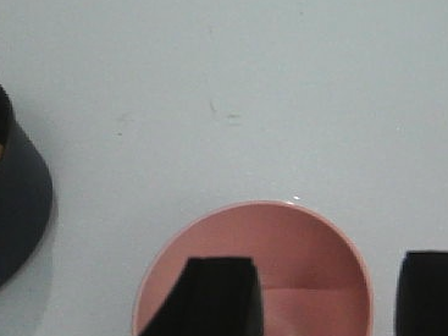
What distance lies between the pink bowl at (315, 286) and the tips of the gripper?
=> 26.6 cm
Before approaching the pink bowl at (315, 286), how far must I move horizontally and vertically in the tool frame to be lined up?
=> 0.3 cm left / 14.9 cm down
